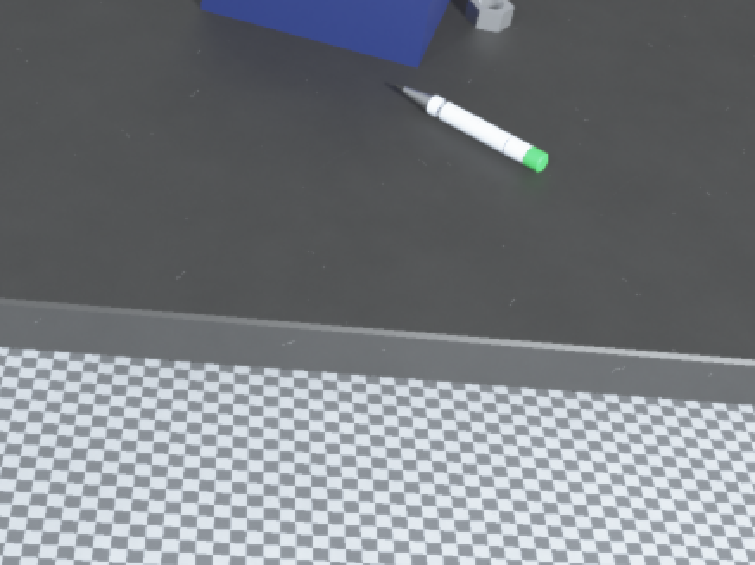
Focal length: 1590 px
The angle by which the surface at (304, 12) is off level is 90°.
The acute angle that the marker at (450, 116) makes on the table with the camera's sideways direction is 37°.
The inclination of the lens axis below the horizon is 38°.
